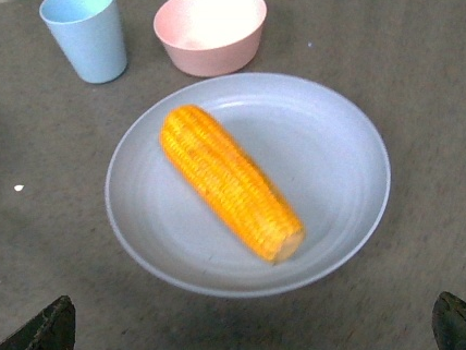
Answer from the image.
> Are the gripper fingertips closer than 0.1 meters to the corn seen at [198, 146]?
Nope.
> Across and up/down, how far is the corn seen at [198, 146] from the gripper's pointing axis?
To line the gripper up with the corn seen at [198, 146] in its own frame, it should move 0.9 inches left and 2.2 inches down.
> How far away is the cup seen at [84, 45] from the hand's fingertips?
From the fingertips, the distance to the cup seen at [84, 45] comes to 15.9 inches.
